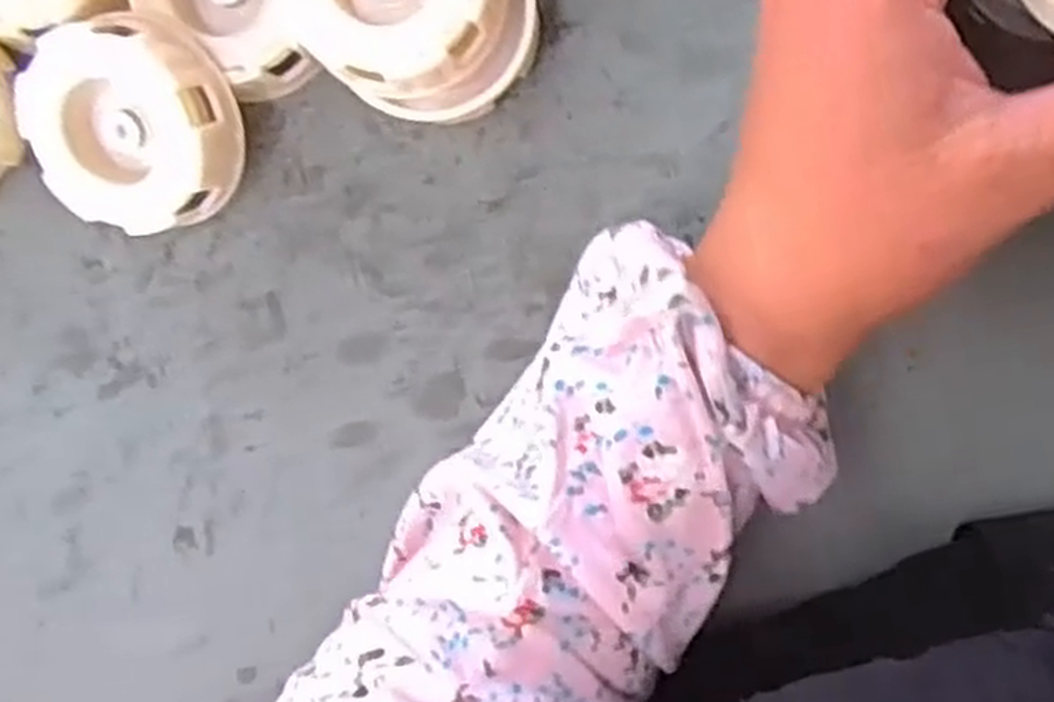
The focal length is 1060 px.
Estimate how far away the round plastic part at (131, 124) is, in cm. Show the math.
Endpoints: (16, 124), (244, 124)
Physical span ≈ 6.9 cm
Span in pixels = 244 - 16 = 228 px
Depth = focal length × physical span / span in pixels = 1060 × 6.9 / 228 = 32.1 cm
